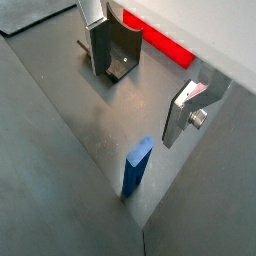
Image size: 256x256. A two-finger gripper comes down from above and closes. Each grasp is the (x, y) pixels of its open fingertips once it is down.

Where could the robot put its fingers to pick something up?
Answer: [[127, 151], [147, 177]]

